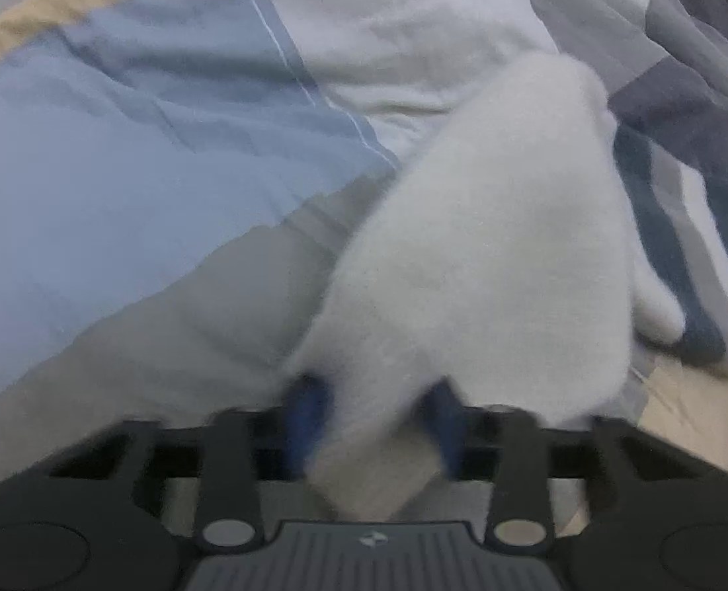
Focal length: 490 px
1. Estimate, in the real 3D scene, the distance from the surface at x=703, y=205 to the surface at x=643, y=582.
366 mm.
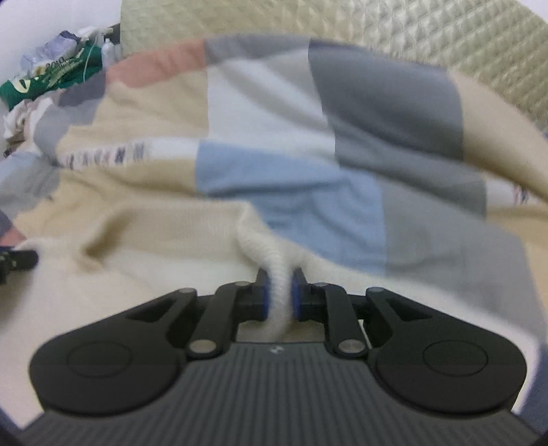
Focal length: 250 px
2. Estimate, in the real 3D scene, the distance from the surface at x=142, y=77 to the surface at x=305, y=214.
341 mm.
